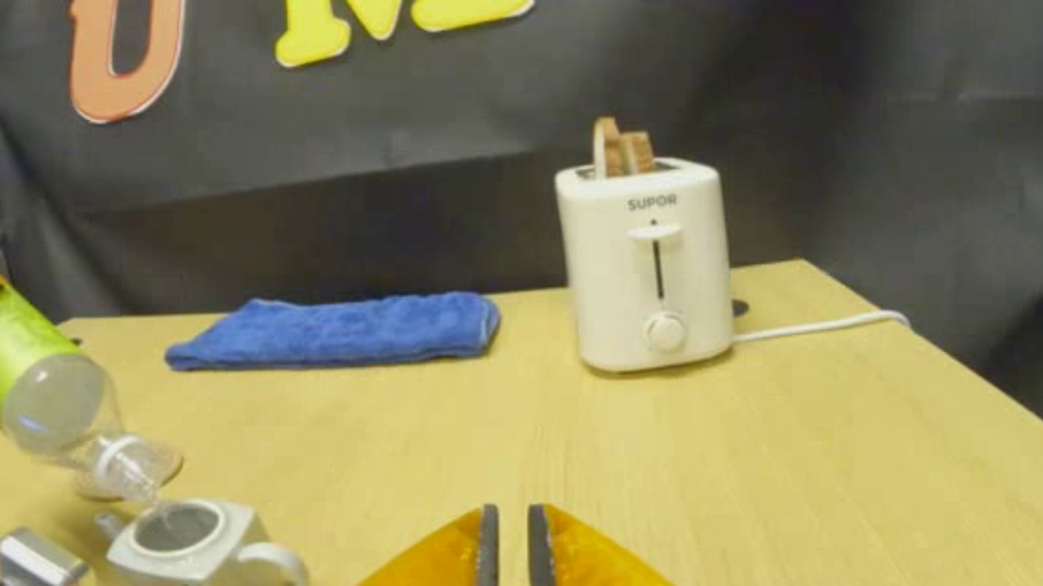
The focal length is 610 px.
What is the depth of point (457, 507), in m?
0.302
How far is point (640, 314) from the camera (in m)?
0.441
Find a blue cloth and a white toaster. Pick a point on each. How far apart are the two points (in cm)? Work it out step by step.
Blue cloth: at (412, 326), depth ~ 58.4 cm
White toaster: at (640, 221), depth ~ 42.6 cm
Difference in the image plane ~ 22.2 cm
Depth difference = 58.4 - 42.6 = 15.8 cm
Distance = sqrt(difference in the image plane**2 + depth difference**2) = sqrt(22.2**2 + 15.8**2) = 27.2 cm
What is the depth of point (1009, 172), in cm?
51.3
